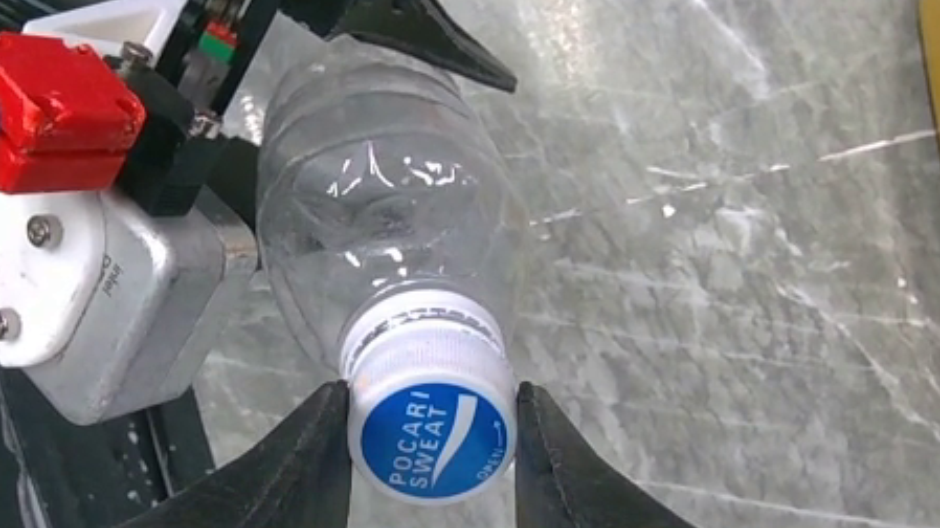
1. Moving your eyes downward from the top of the picture, which do you hit first: the bottle at (x=392, y=223) or the blue-topped white cap at (x=430, y=376)?
The bottle.
2. If the gripper ignored the item closer to the image's top edge, which of the blue-topped white cap at (x=430, y=376) or the bottle at (x=392, y=223) would it pick?
The blue-topped white cap.
